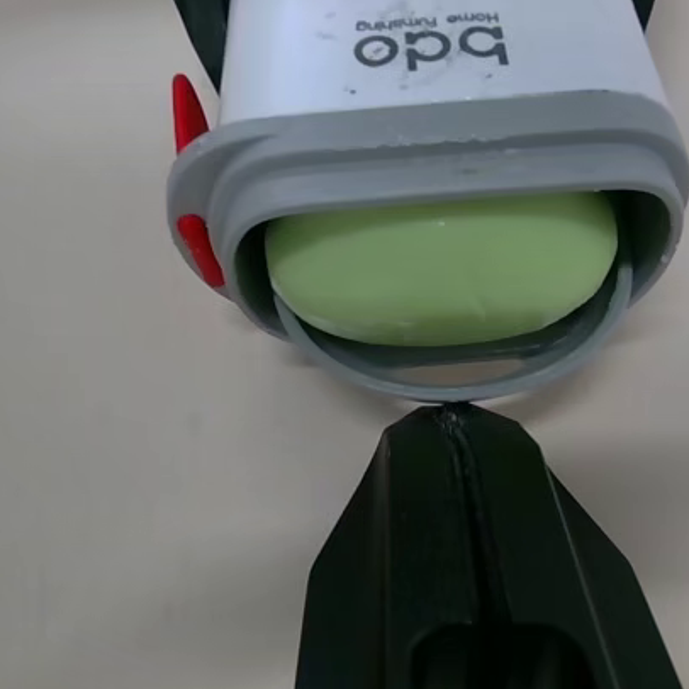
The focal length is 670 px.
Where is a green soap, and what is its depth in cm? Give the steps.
Position in the image: (484, 270)
Edge pixels: (274, 288), (612, 259)
Span in the image = √((612 - 274)² + (288 - 259)²) = 339 px
Physical span ≈ 4.2 cm
Distance = focal length × physical span / span in the image = 670 × 4.2 / 339 = 8.3 cm
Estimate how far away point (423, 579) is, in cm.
6.0
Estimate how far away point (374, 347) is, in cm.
9.1
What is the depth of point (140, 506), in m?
0.102
